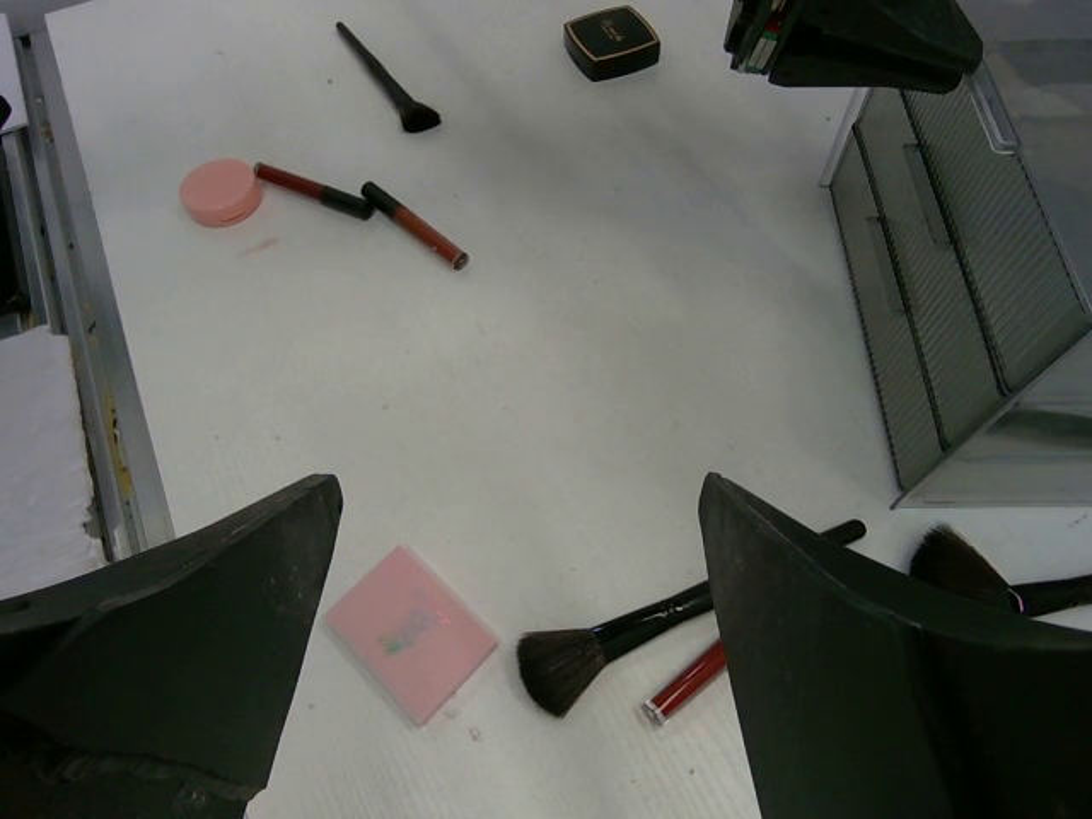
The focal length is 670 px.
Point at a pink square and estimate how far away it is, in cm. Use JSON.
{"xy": [403, 623], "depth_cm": 33.7}
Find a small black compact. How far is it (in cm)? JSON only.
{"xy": [611, 43], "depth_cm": 54.3}
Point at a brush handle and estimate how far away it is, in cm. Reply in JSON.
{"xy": [1051, 596], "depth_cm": 32.3}
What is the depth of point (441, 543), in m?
0.359
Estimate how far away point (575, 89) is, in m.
0.546
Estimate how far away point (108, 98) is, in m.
0.567
